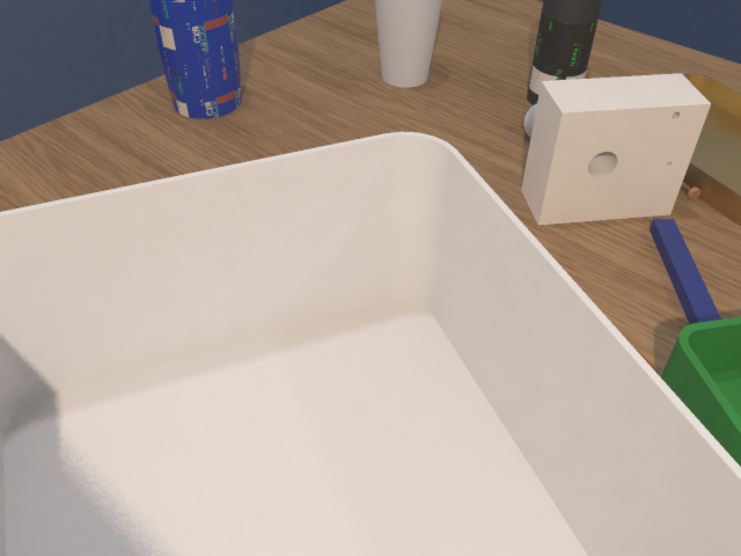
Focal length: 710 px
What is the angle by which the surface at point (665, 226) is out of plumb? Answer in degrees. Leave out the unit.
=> 89
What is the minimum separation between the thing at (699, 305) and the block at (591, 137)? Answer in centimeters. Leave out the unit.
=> 1.9
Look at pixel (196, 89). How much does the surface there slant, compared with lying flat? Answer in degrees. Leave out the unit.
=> 87
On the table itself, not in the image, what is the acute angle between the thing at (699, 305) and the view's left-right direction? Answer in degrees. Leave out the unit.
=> 89
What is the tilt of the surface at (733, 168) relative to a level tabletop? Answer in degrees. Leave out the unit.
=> 0
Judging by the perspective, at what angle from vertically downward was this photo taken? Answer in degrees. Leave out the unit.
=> 47
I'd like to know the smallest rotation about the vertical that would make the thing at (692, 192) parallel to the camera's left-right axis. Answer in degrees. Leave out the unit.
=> 64
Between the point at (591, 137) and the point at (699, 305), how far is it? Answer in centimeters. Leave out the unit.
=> 15.6
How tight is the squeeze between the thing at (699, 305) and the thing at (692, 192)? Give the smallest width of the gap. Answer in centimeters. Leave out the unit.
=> 5.3
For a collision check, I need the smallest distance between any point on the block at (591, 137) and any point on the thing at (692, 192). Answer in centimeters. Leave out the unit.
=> 2.2
